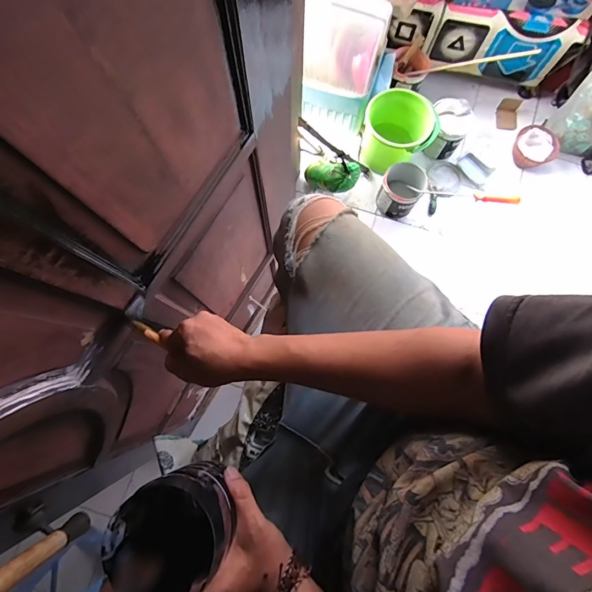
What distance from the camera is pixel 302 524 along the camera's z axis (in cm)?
37.8

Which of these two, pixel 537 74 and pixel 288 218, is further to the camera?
pixel 537 74

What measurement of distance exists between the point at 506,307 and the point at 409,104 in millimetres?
1578

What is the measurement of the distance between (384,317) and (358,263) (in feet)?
0.242

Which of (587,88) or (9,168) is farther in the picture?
(587,88)

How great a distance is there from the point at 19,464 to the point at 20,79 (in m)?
0.442

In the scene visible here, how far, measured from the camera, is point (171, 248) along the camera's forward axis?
0.503 m

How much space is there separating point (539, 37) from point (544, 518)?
2.022 metres

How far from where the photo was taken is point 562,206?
168.2 cm

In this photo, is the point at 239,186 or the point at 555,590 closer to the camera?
the point at 555,590

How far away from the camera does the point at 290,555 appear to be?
0.343 metres

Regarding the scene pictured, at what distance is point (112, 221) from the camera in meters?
0.366

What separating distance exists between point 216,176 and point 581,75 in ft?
6.221

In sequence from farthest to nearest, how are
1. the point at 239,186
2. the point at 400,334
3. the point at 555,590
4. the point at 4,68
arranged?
the point at 239,186 > the point at 400,334 > the point at 4,68 > the point at 555,590

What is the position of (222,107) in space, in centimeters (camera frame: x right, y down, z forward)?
(-9.1, -23.4, 45.2)

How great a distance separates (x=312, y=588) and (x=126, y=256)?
396 millimetres

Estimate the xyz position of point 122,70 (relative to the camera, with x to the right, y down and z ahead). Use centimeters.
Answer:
(-13.3, -17.3, 28.0)

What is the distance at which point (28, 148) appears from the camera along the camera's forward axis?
0.249 m

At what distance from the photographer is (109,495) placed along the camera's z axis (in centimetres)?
131.5

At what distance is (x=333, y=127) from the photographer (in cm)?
169.5

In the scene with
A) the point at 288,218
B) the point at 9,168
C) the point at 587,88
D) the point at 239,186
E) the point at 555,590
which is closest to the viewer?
the point at 555,590

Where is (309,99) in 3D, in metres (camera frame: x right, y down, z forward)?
(0.060, -0.878, 1.638)

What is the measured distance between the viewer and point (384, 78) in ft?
5.421
